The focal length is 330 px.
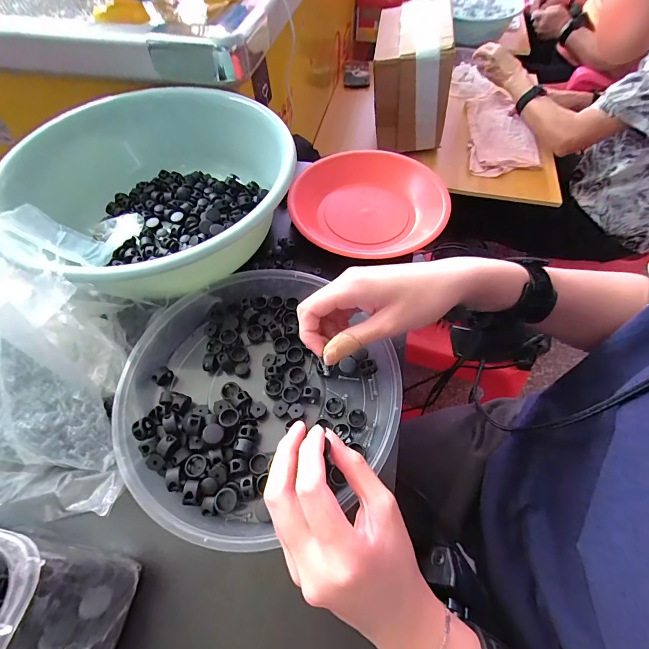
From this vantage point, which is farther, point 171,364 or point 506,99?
point 506,99

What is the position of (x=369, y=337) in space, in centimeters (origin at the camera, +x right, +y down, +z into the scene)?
(3.3, 1.0, 24.6)

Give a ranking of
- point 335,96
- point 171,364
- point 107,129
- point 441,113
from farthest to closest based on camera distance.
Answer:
point 335,96 > point 441,113 > point 107,129 > point 171,364

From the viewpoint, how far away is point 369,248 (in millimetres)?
405

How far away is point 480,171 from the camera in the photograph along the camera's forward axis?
0.82 m

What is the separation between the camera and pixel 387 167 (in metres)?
0.45

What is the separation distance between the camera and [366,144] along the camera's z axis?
4.594 ft

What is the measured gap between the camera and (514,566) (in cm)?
30.7

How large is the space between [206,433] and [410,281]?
0.20 meters

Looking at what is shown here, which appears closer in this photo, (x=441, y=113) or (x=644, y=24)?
(x=441, y=113)

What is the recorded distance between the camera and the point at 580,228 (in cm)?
91.2

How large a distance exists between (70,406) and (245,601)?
0.659 ft

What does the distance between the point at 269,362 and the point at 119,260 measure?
0.734 ft

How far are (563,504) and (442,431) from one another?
0.16m

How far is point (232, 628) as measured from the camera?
22.7 cm

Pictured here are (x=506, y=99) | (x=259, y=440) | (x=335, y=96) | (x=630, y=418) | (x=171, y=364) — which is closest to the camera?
(x=630, y=418)

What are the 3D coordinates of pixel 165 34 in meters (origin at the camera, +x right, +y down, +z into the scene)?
(-0.194, -0.354, 0.405)

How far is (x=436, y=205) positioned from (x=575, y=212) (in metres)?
0.75

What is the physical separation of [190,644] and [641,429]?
327 millimetres

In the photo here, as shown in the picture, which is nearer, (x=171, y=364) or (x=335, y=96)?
(x=171, y=364)

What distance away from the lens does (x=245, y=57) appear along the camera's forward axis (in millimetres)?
425

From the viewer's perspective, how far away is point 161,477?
266 mm

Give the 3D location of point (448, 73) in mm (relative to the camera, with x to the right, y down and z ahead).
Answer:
(266, -541, 714)
